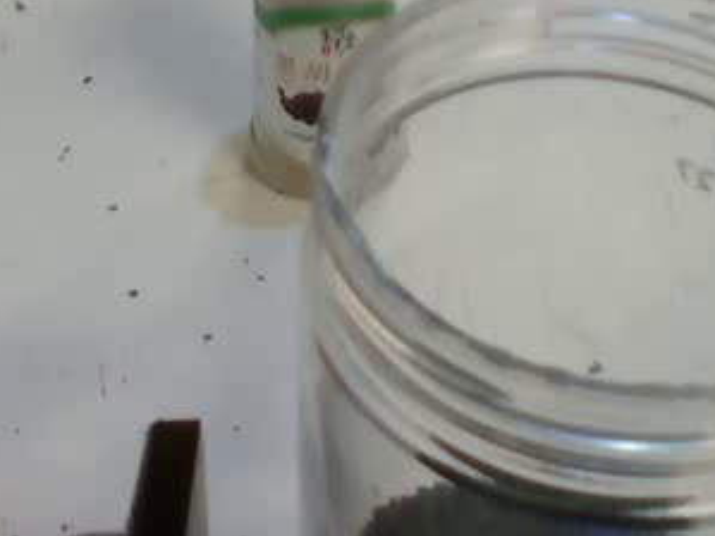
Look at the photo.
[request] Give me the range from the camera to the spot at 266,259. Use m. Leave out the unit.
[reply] 0.372
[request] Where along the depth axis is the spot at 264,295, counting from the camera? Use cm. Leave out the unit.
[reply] 36.5
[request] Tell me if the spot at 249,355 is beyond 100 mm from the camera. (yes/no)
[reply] Yes
